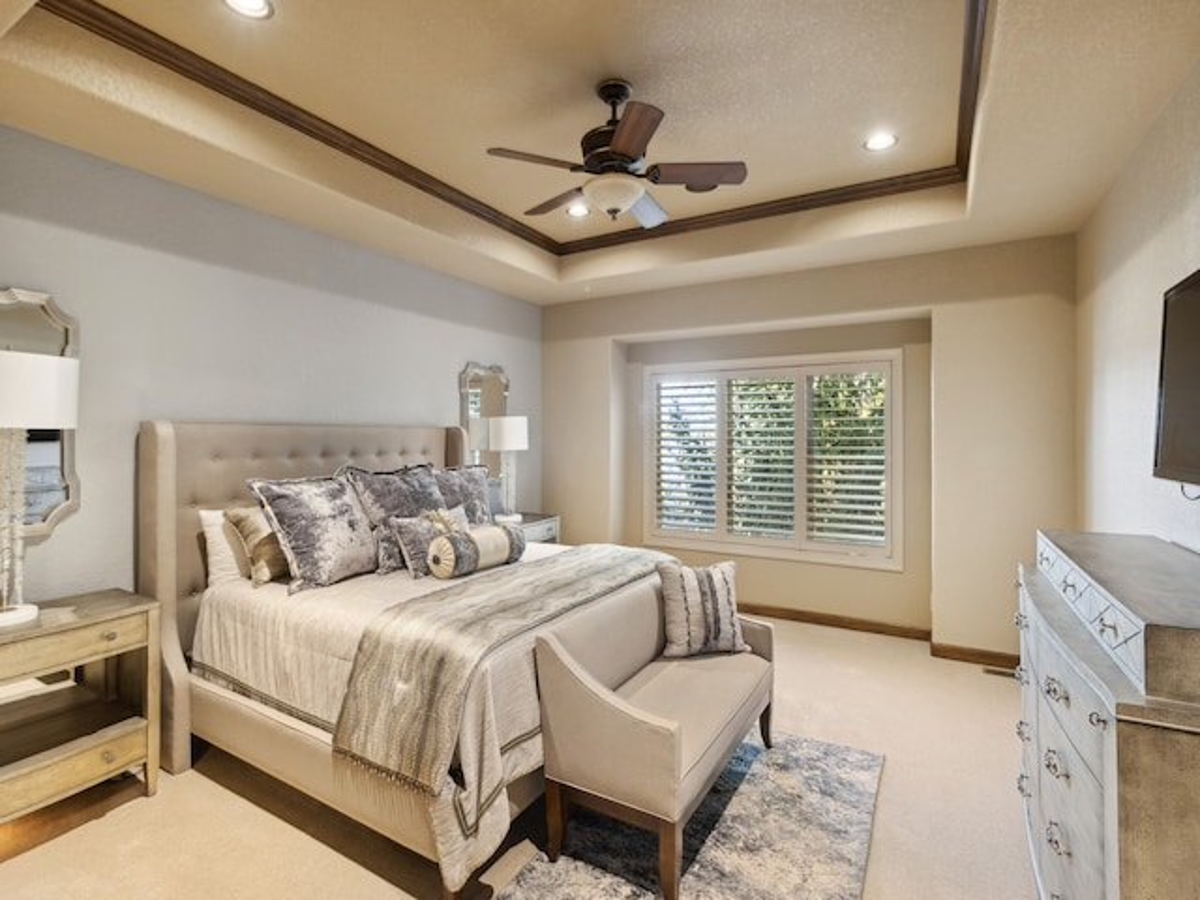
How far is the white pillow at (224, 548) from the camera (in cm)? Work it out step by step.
Edge pixels: (219, 510), (229, 582)
Actual size ≈ 34.3 cm
Apparent size = √((229 - 219)² + (582 - 510)²) = 73 px
Focal length ≈ 600 px
Depth = focal length × actual size / apparent size = 600 × 34.3 / 73 = 281.9 cm
